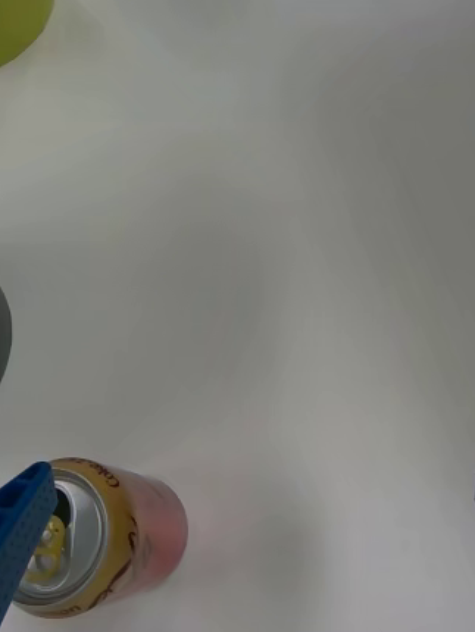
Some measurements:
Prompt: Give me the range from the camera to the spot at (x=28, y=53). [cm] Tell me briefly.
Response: Somewhere near 51.2 centimeters.

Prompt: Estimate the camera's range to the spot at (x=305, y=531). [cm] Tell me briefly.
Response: Close to 34.2 centimeters.

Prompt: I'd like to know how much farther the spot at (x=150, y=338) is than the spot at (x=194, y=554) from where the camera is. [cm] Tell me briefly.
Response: About 5.3 centimeters.

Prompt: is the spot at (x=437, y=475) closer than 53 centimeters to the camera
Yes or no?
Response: Yes.

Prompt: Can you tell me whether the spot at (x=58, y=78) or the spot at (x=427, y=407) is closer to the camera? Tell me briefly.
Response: The spot at (x=427, y=407) is closer to the camera.

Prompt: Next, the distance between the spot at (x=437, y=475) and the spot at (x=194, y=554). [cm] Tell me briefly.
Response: Looks like 15.3 centimeters.

